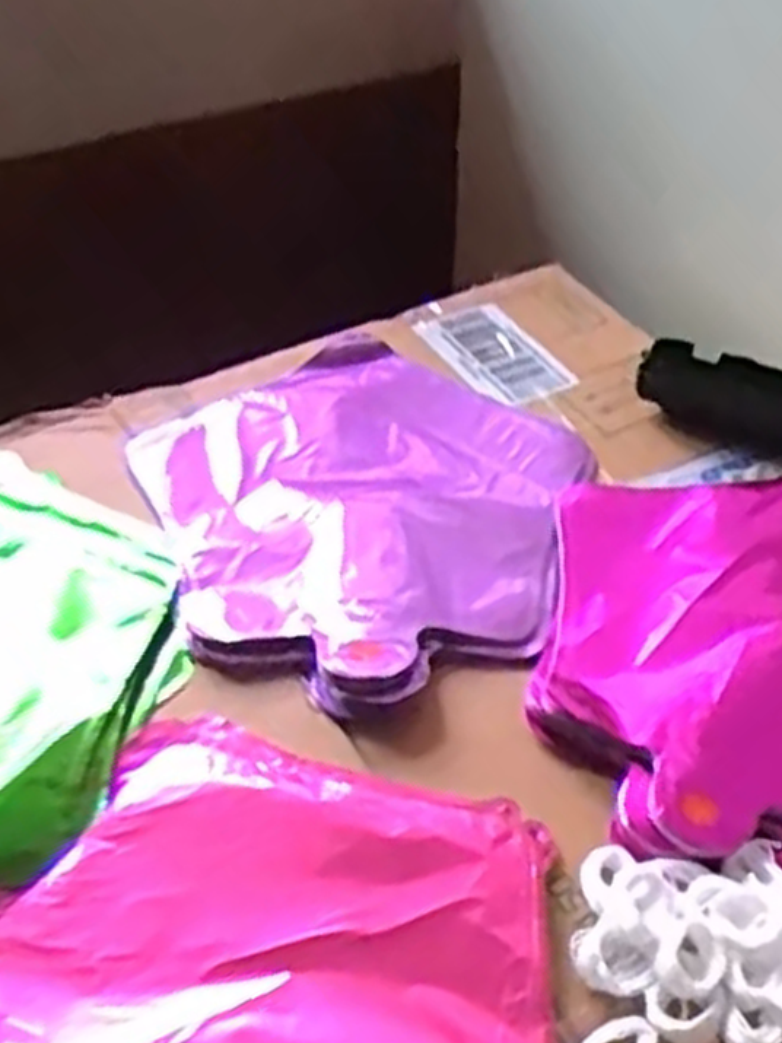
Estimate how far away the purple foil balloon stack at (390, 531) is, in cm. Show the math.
Endpoints: (180, 605), (597, 463)
True size ≈ 22.7 cm
Apparent size = √((597 − 180)² + (605 − 463)²) = 441 px
Focal length ≈ 1140 px
Depth = focal length × true size / apparent size = 1140 × 22.7 / 441 = 58.7 cm
